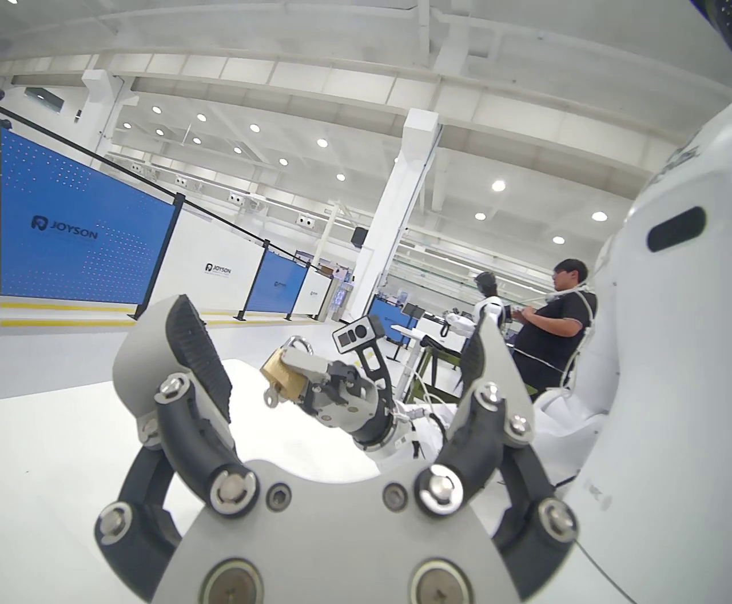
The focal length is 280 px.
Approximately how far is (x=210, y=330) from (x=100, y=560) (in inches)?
113.10

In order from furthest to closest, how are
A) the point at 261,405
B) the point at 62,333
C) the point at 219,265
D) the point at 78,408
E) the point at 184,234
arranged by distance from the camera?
the point at 219,265 → the point at 184,234 → the point at 62,333 → the point at 261,405 → the point at 78,408

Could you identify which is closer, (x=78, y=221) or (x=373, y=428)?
(x=373, y=428)

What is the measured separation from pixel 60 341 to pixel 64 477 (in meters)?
1.820

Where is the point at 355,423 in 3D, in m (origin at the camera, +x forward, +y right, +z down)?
(0.303, 0.011, 0.132)

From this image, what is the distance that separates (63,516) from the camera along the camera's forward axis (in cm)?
25.0

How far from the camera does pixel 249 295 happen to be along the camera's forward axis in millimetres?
3810

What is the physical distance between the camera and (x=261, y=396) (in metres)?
0.681

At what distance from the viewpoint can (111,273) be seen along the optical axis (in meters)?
2.032

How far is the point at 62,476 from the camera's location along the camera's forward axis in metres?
0.289

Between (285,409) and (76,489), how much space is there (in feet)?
1.359

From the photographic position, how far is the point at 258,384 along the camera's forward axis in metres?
0.740

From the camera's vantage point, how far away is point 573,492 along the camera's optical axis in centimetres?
23.9

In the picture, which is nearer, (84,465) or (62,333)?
(84,465)

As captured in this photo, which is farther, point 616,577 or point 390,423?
point 390,423

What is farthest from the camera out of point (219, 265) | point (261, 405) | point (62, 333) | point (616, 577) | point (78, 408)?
point (219, 265)

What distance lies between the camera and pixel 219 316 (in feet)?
11.278

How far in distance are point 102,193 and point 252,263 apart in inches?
75.57

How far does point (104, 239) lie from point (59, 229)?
29.3cm

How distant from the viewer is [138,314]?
2.368 m

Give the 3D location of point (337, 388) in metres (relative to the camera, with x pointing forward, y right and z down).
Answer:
(0.278, -0.010, 0.085)

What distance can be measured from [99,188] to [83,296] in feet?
2.580

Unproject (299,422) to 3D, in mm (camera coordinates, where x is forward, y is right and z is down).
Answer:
(632, -110, 273)
